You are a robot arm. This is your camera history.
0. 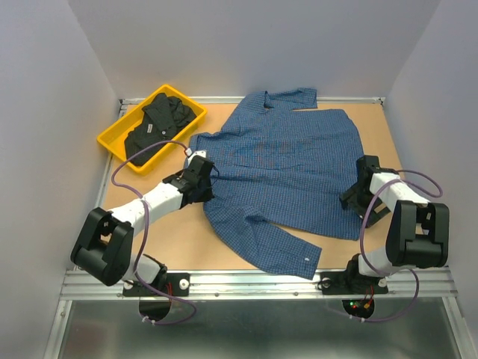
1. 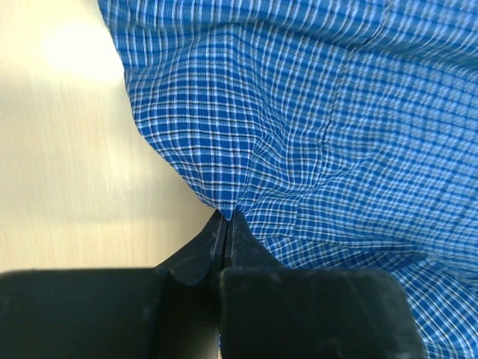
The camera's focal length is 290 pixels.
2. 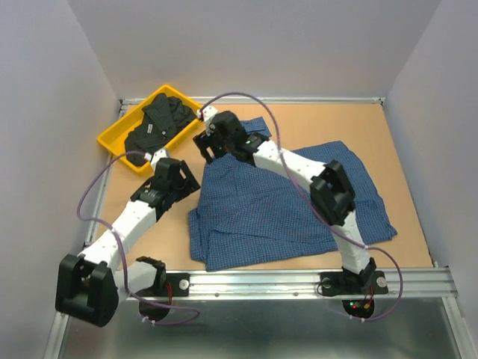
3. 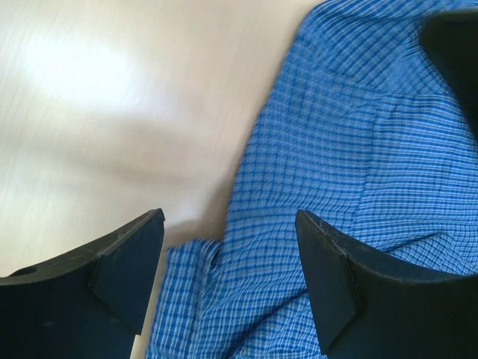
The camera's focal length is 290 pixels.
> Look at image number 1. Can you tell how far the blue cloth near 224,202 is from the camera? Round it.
It's about 14 centimetres away.
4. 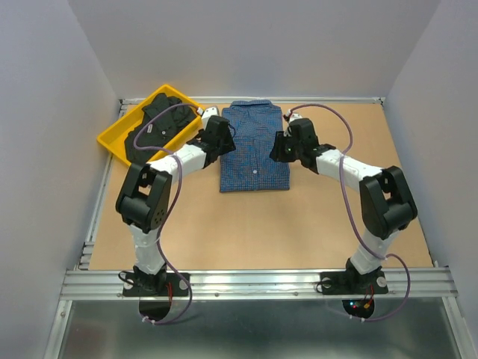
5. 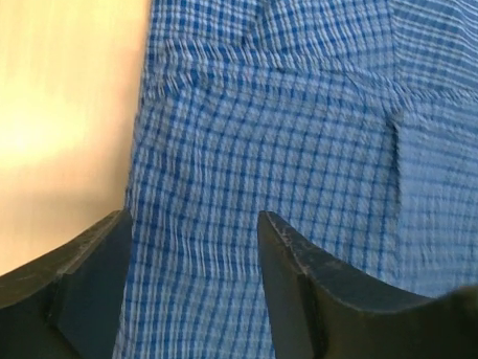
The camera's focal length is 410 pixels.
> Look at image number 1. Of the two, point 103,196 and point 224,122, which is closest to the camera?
Point 224,122 is closer.
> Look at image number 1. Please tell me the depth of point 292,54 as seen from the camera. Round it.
It's 15 centimetres away.
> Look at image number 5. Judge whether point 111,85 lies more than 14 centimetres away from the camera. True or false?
True.
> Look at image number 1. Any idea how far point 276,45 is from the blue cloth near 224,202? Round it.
About 9 centimetres.
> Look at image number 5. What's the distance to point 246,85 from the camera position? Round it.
About 21 centimetres from the camera.
